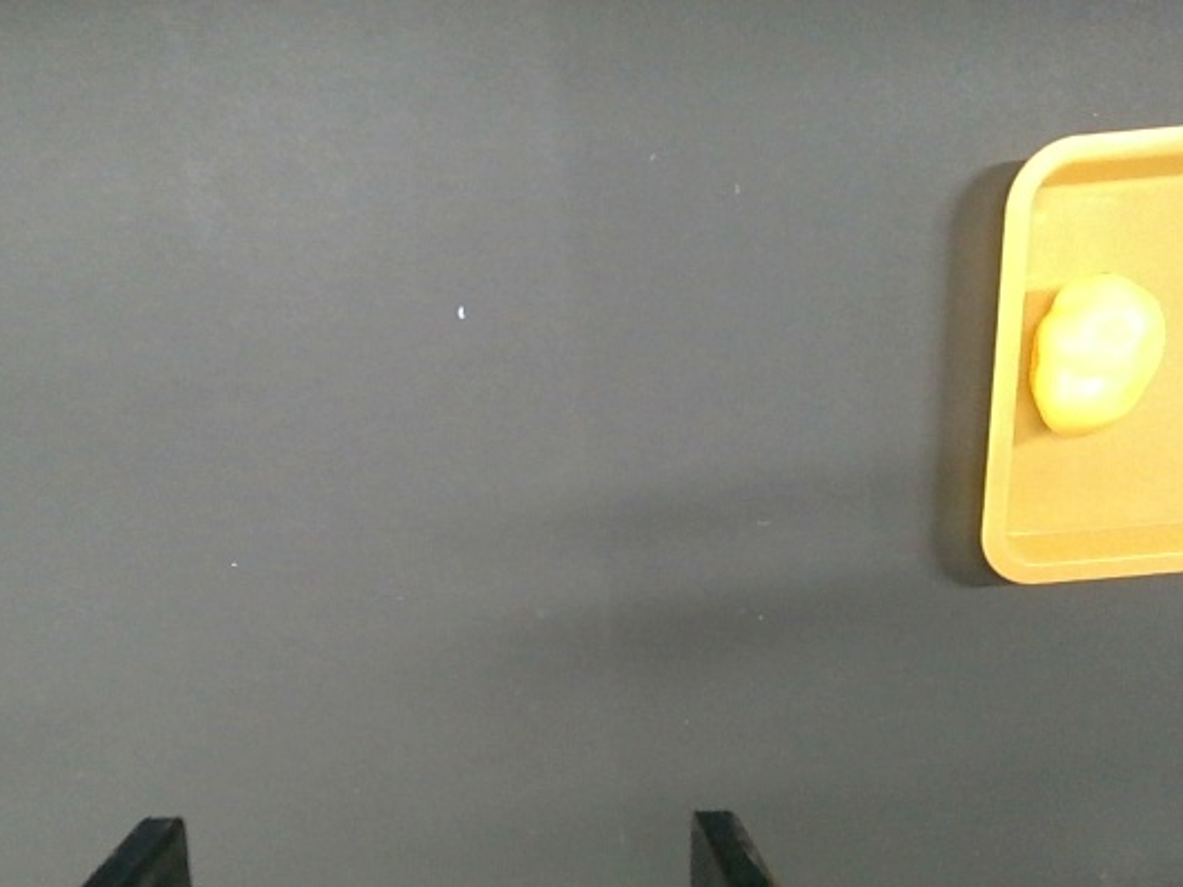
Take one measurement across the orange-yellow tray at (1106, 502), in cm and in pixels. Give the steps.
Real size ~ 25.8 cm
Opposite edges: (1092, 134), (1092, 578)
Size in the image = 578 - 134 = 444 px
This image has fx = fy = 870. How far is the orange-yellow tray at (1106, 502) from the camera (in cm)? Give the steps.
Distance from the camera = focal length * real size / size in the image = 870 * 25.8 / 444 = 50.6 cm
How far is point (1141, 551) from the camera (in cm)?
53.4
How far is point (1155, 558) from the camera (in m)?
0.532
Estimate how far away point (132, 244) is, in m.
0.497
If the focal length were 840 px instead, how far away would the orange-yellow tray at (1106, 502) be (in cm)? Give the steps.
Distance from the camera = focal length * real size / size in the image = 840 * 25.8 / 444 = 48.8 cm
